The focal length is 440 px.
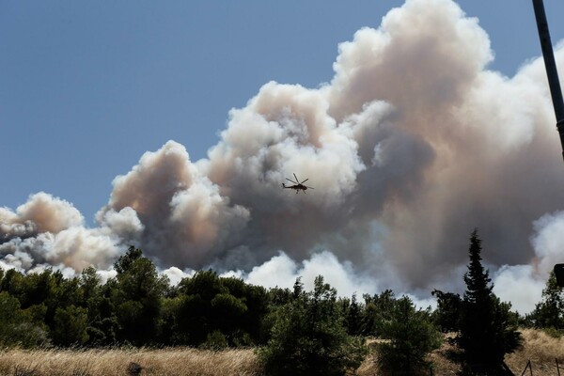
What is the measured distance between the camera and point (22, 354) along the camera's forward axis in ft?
47.2

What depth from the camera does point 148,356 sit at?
1711 cm

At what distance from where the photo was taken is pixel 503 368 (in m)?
25.3

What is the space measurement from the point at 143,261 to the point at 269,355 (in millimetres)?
44640

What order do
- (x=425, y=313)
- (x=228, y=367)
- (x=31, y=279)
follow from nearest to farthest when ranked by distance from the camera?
(x=228, y=367), (x=425, y=313), (x=31, y=279)

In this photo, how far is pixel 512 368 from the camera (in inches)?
1025

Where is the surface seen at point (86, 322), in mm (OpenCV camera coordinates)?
(-23107, 15903, 52406)

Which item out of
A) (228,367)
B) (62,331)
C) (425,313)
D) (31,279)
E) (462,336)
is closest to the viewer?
(228,367)

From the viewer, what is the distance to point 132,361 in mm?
16359

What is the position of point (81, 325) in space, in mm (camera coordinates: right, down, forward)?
(-21728, 14910, 48125)

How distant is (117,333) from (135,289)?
18.5ft

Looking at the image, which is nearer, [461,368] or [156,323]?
[461,368]

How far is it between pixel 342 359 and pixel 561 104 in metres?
16.6

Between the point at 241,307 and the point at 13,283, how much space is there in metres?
32.6

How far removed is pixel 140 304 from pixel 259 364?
38593mm

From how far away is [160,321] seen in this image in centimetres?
5462

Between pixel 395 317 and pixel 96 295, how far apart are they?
227 feet

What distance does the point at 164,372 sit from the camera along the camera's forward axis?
53.7ft

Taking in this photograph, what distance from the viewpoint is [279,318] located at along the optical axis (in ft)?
66.0

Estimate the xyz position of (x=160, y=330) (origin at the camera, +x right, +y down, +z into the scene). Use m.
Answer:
(-14.81, 17.33, 54.09)

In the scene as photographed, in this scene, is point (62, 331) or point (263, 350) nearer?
point (263, 350)

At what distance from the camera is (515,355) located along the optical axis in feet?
92.8

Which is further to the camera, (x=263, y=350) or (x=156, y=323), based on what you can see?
(x=156, y=323)
